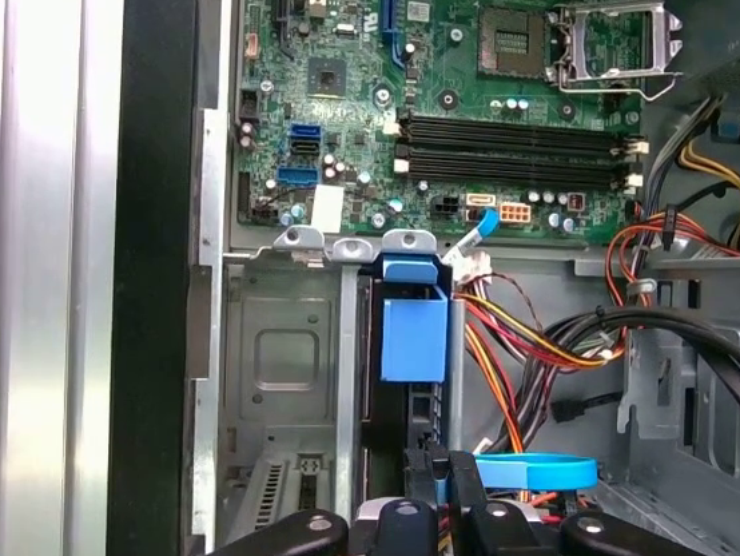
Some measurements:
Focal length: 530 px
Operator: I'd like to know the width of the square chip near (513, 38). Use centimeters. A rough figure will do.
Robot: 4
